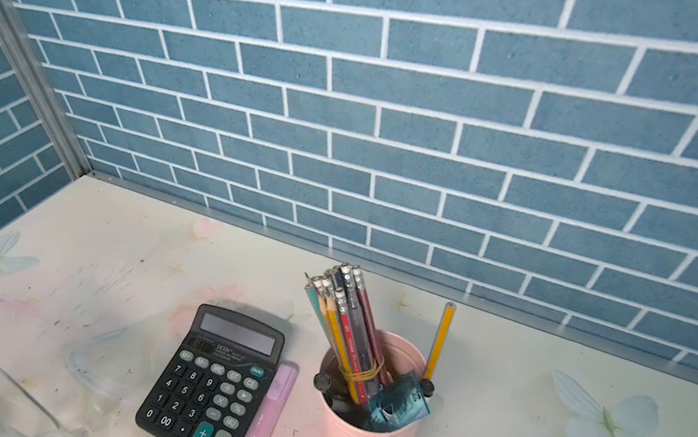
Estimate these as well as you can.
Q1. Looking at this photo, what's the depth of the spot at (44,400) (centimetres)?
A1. Approx. 39.5 cm.

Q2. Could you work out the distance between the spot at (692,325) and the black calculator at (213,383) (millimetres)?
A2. Approx. 526 mm.

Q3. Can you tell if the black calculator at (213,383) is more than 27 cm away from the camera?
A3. Yes.

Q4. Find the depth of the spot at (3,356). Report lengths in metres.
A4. Approx. 0.434 m.

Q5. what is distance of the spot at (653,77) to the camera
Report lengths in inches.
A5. Approx. 14.1 in.

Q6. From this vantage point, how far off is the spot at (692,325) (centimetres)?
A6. Approx. 44.0 cm.

